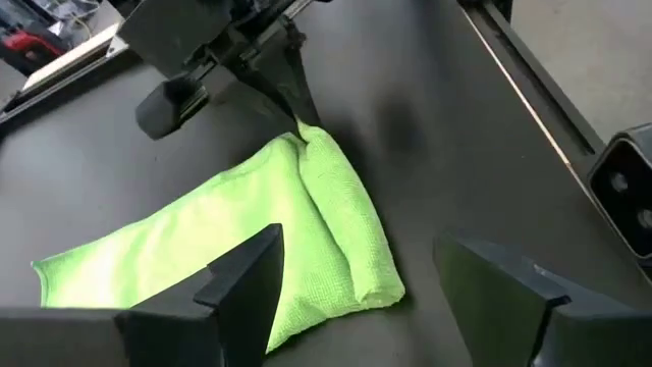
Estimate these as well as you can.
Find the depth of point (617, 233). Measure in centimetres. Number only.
15.9

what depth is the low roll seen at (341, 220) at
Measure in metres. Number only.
0.211

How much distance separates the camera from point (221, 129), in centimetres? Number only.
32.7

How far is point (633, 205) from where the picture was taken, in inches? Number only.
5.1

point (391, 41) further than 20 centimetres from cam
yes

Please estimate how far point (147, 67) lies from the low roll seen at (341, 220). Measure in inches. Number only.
16.4

